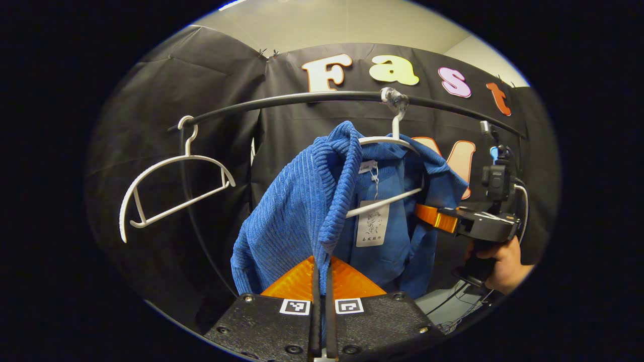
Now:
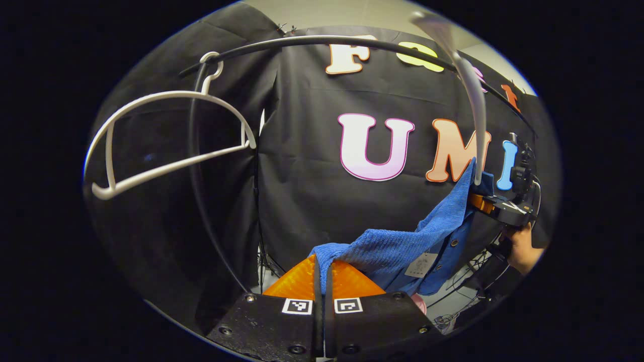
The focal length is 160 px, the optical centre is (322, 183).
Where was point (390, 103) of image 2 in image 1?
[366, 127]
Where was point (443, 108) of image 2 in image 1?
[418, 125]
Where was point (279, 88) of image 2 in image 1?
[265, 121]
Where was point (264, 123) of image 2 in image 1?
[255, 154]
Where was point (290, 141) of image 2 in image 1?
[277, 170]
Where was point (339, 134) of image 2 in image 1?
hidden
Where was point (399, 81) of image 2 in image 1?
[373, 103]
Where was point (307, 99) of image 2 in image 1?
[289, 130]
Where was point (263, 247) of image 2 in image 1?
hidden
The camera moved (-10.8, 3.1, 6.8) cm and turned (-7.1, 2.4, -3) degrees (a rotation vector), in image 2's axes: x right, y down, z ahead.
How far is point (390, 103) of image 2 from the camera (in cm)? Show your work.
In image 1: (366, 127)
Lens distortion: too large to triangulate
Depth by eye ≈ 57.6 cm
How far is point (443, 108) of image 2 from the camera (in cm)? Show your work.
In image 1: (418, 125)
Lens distortion: too large to triangulate
Depth by eye ≈ 48.1 cm
